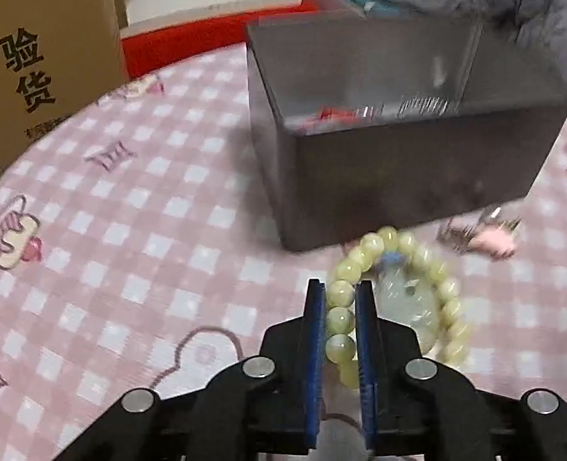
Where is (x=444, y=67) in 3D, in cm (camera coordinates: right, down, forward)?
(10.0, -10.2, 21.8)

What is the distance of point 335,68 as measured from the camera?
0.205 m

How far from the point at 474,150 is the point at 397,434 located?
123mm

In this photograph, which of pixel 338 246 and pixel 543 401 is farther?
pixel 338 246

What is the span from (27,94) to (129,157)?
0.848 meters

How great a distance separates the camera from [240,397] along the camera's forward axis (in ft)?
0.242

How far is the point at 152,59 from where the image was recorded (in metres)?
1.190

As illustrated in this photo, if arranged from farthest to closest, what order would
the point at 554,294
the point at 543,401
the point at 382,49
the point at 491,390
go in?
the point at 382,49 → the point at 554,294 → the point at 491,390 → the point at 543,401

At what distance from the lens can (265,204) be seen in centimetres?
19.1

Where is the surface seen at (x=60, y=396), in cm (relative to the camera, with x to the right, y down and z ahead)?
(-9.1, 6.8, 13.0)

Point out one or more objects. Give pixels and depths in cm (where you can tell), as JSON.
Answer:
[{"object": "bead bracelet", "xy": [340, 294]}, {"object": "table", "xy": [95, 285], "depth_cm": 16.3}, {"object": "tin box", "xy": [402, 158], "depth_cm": 14.1}]

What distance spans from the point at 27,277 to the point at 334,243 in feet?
0.496

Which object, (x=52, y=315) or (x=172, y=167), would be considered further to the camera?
(x=172, y=167)

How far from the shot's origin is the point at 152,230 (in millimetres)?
182

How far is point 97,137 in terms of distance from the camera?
0.743 ft

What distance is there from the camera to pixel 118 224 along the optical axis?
0.604ft

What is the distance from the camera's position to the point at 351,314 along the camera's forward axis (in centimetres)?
12.5

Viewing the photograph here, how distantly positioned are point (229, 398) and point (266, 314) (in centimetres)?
8.2
